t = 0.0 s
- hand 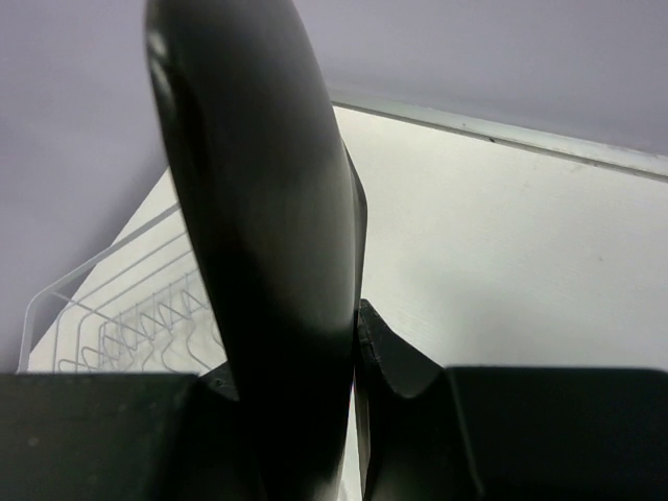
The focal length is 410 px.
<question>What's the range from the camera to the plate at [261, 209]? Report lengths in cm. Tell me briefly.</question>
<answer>Maybe 6.0 cm.</answer>
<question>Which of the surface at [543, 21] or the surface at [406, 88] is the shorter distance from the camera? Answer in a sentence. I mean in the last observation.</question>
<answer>The surface at [543, 21] is nearer.</answer>
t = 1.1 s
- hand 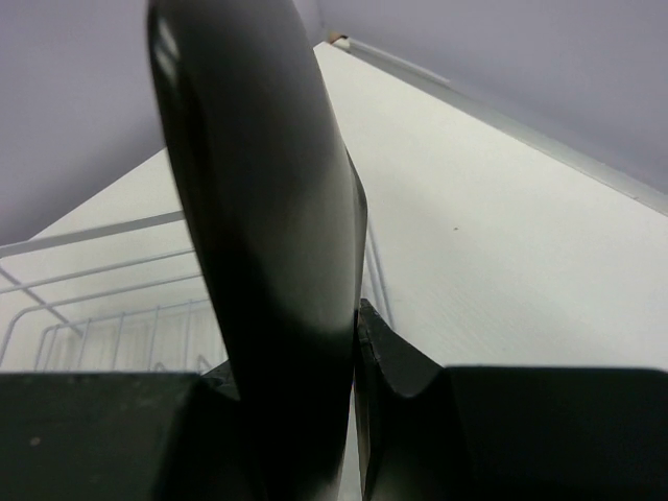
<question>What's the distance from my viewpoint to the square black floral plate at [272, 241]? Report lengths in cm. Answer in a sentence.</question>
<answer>It's roughly 6.4 cm from the lens.</answer>
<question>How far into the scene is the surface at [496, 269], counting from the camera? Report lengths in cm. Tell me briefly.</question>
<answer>Roughly 34.0 cm from the viewpoint.</answer>
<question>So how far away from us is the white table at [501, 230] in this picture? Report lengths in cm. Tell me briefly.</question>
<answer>Depth: 36.0 cm.</answer>
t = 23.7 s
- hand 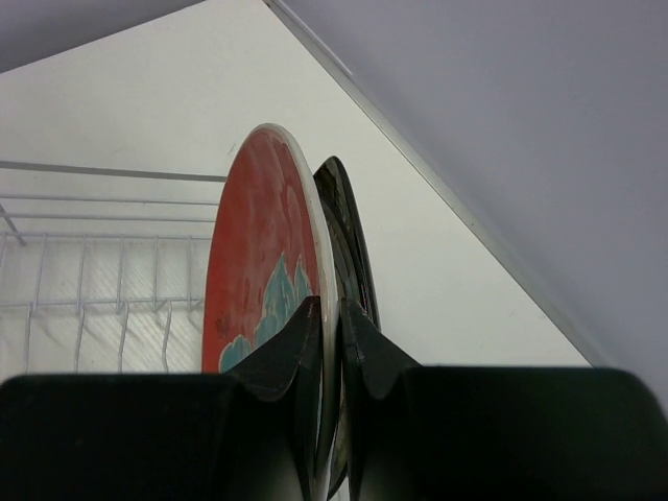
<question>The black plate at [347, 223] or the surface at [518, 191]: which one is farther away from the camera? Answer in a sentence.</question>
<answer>The surface at [518, 191] is further away.</answer>
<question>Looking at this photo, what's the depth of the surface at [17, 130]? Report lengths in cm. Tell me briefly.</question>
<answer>39.4 cm.</answer>
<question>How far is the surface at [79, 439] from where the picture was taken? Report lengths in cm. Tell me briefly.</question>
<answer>3.0 cm or so.</answer>
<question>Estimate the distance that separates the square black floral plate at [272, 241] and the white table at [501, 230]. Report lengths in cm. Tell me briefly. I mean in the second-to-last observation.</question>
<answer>Straight line: 33.6 cm.</answer>
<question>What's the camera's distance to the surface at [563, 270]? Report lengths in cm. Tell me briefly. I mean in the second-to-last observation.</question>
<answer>33.0 cm, roughly.</answer>
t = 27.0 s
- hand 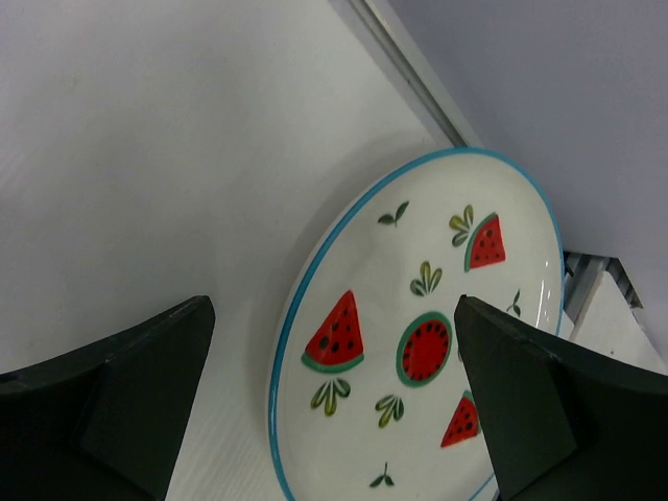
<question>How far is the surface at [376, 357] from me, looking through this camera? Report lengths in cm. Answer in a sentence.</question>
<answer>I'd say 20.1 cm.</answer>
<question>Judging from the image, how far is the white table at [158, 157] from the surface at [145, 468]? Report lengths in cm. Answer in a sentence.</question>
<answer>I'd say 9.0 cm.</answer>
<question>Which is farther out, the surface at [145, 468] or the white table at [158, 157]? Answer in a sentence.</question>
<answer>The farther one is the white table at [158, 157].</answer>
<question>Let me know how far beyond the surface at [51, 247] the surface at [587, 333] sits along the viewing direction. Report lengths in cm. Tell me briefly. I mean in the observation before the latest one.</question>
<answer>19.0 cm farther.</answer>
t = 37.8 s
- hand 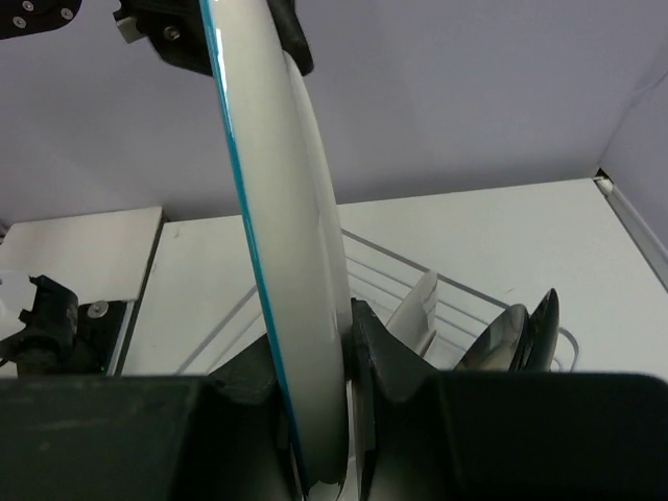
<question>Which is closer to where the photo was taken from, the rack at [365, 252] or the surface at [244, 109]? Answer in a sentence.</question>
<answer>It's the surface at [244, 109].</answer>
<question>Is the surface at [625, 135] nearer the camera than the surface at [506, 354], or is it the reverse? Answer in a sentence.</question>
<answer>The surface at [506, 354] is closer to the camera.</answer>
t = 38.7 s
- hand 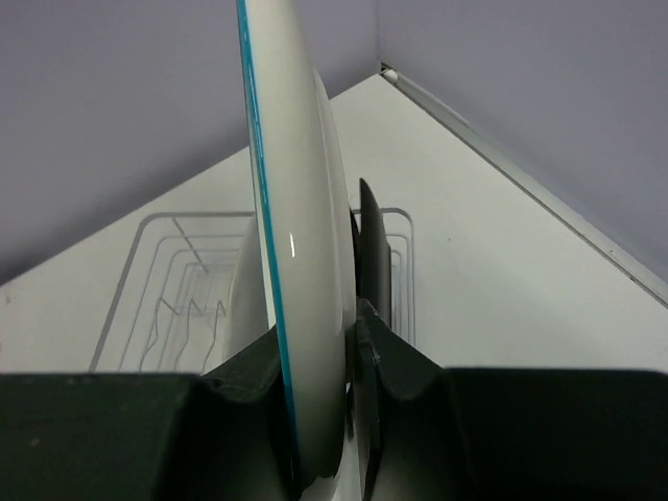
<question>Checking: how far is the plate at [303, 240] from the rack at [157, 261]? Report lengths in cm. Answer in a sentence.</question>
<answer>I'd say 54.4 cm.</answer>
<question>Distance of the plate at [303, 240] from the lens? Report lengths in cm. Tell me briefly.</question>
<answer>Roughly 8.2 cm.</answer>
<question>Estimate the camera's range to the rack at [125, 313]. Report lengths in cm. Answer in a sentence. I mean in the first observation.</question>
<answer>It's about 61.0 cm away.</answer>
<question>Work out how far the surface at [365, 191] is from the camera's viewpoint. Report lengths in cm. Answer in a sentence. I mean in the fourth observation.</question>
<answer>It's about 17.7 cm away.</answer>
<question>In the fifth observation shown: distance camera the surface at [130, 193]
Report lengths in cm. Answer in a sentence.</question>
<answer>It's roughly 68.1 cm from the lens.</answer>
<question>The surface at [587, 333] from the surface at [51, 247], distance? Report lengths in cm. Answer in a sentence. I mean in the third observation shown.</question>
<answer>My estimate is 64.5 cm.</answer>
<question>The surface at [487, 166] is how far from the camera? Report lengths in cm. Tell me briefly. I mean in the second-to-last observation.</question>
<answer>66.8 cm or so.</answer>
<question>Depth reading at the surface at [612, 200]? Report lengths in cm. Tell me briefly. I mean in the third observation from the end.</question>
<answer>About 26.9 cm from the camera.</answer>
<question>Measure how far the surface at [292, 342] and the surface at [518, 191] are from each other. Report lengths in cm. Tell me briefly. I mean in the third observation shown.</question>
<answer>Close to 48.9 cm.</answer>
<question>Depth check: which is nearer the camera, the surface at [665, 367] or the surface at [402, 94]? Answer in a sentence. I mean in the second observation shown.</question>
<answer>The nearer one is the surface at [665, 367].</answer>
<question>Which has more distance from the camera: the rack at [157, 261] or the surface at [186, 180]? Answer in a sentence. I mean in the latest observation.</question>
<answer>The surface at [186, 180] is the more distant one.</answer>
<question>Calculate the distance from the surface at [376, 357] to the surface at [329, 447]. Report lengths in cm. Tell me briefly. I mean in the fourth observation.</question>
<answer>approx 4.7 cm</answer>
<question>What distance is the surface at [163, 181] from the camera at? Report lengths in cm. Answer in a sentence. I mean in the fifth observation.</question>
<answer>It's 66.4 cm away.</answer>
